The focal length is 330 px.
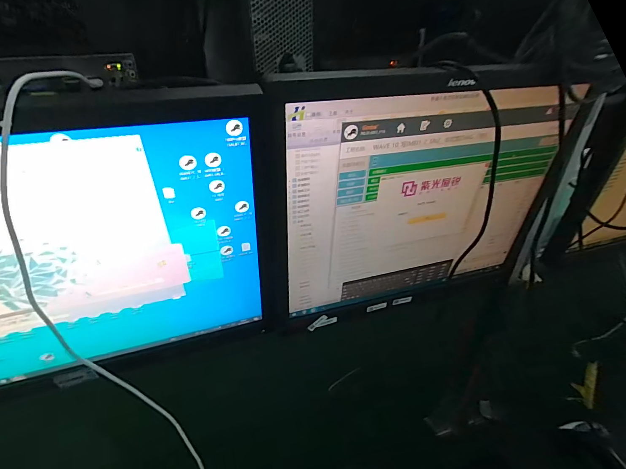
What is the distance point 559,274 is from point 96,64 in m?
0.734

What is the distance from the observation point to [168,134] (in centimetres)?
25.2

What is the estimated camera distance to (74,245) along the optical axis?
28.6 cm

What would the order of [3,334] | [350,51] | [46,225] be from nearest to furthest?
1. [46,225]
2. [3,334]
3. [350,51]

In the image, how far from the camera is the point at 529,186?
445 millimetres

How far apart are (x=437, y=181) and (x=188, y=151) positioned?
0.876ft

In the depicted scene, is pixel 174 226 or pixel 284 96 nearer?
pixel 284 96

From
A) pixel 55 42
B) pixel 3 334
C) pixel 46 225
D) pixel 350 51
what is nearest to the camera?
pixel 46 225

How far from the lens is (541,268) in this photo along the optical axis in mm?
580

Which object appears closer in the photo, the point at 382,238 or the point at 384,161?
the point at 384,161

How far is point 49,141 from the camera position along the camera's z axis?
22.6 cm

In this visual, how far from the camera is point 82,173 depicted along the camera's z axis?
252 mm

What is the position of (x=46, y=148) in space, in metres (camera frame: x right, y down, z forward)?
(-0.184, -0.059, 0.227)

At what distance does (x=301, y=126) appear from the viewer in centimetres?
28.9

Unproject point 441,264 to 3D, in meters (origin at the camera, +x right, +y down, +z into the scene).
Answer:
(0.180, 0.042, 0.470)

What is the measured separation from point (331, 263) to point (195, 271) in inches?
6.15

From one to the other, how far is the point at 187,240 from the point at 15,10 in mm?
299

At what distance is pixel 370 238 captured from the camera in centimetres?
39.9

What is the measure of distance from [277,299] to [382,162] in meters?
0.209

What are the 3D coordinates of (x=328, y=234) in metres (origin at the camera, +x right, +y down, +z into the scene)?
(0.018, -0.001, 0.376)

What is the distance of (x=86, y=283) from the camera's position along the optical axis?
31.3 centimetres

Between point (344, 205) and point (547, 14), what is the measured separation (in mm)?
296
